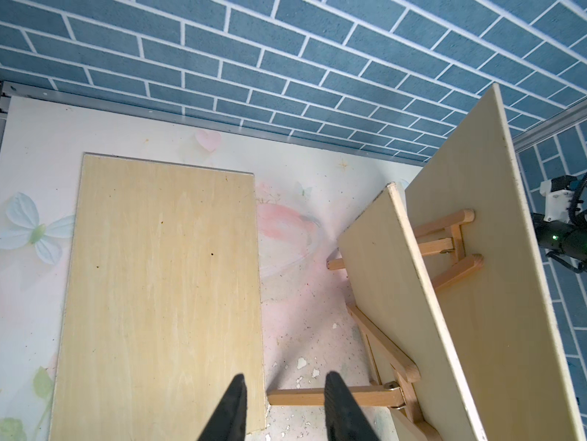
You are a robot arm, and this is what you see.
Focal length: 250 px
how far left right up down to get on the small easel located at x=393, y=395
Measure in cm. right 13.2, down 21.1
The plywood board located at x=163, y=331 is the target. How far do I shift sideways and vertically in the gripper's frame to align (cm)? left 20.1, down 22.4
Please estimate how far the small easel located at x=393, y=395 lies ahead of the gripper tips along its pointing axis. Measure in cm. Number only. 12.5
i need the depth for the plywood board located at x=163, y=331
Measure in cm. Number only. 40.4
